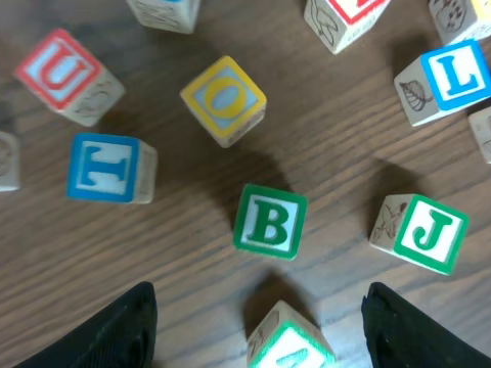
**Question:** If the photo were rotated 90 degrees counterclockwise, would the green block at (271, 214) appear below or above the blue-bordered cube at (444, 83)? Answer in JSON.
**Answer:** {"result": "below"}

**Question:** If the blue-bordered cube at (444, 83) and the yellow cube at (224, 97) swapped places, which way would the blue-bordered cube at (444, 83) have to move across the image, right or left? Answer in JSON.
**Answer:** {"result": "left"}

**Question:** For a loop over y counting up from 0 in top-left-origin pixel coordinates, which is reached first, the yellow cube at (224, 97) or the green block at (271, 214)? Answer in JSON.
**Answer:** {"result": "the yellow cube"}

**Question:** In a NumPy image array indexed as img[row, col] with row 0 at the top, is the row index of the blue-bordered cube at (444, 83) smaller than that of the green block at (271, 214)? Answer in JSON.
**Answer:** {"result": "yes"}

